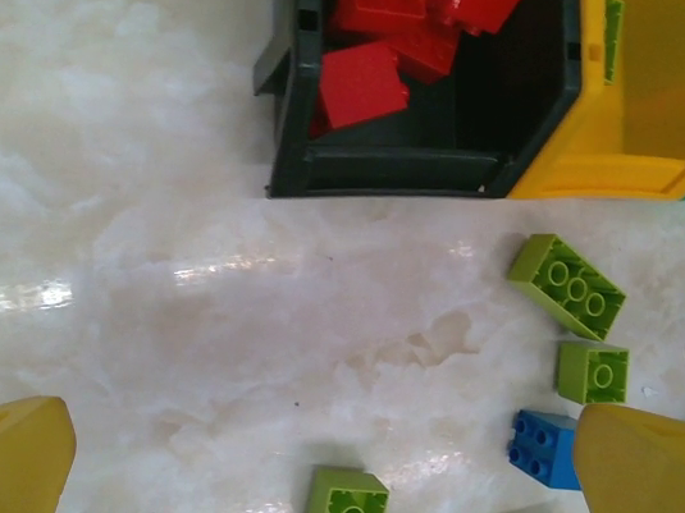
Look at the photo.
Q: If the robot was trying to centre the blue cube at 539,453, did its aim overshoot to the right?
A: No.
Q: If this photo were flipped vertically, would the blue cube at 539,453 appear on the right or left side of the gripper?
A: Right.
